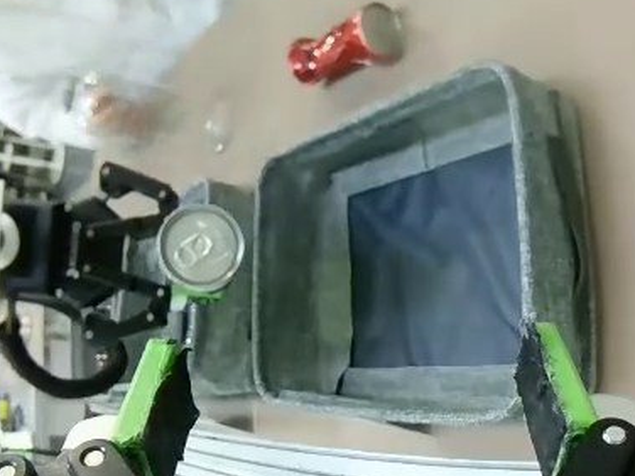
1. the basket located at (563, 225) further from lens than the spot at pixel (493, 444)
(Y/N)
N
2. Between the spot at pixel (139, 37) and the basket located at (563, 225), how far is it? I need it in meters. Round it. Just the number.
0.89
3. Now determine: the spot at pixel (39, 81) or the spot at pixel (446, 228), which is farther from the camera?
spot at pixel (39, 81)
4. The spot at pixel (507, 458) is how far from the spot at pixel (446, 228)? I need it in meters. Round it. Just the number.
0.18
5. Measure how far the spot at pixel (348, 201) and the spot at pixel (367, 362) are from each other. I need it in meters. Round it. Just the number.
0.15
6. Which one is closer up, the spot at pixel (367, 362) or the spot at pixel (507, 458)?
spot at pixel (507, 458)
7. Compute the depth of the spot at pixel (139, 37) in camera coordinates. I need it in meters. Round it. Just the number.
1.03
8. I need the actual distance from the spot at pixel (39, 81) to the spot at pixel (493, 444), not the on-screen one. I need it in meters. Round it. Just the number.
0.95
